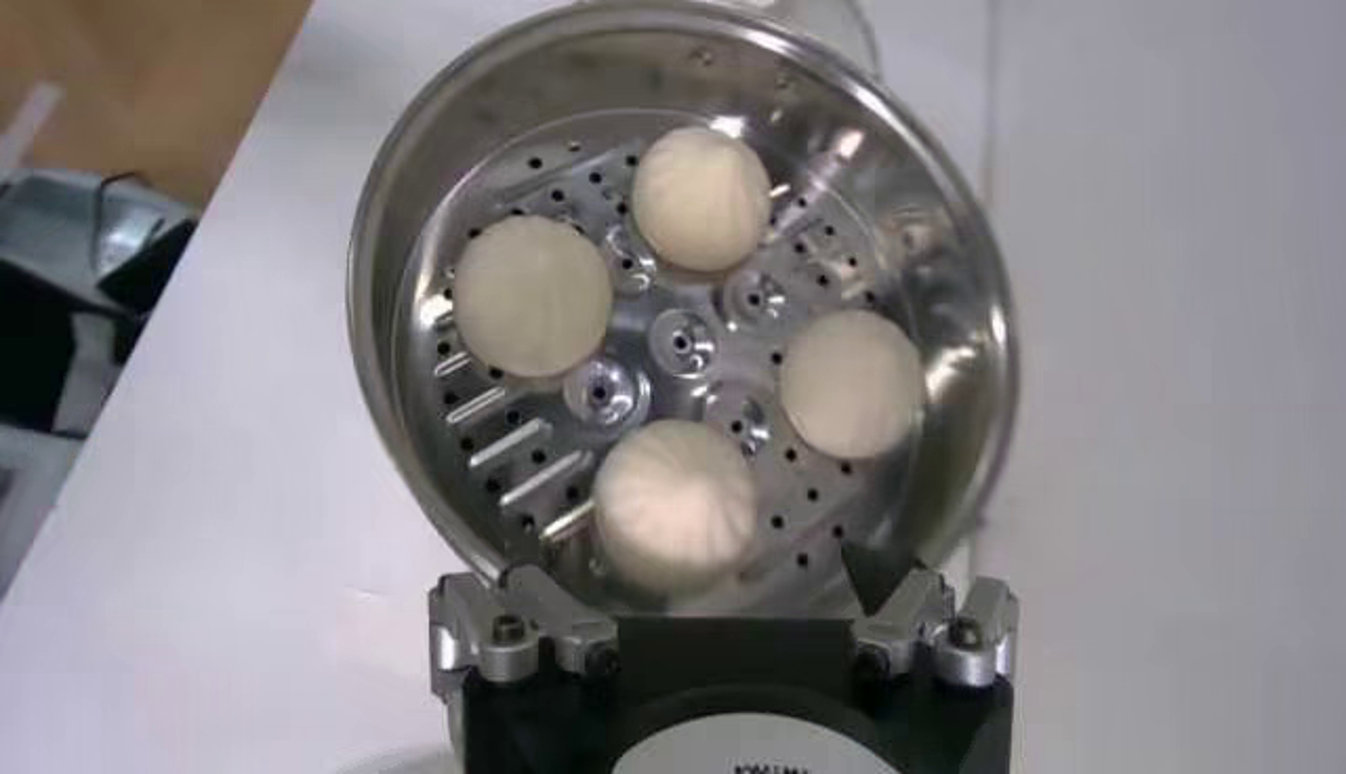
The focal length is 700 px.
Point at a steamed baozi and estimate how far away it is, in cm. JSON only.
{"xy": [699, 194], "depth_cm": 34.4}
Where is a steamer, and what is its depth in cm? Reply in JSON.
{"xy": [684, 295], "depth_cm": 37.0}
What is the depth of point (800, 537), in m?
0.348
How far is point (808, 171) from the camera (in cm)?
40.5
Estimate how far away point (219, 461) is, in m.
0.428
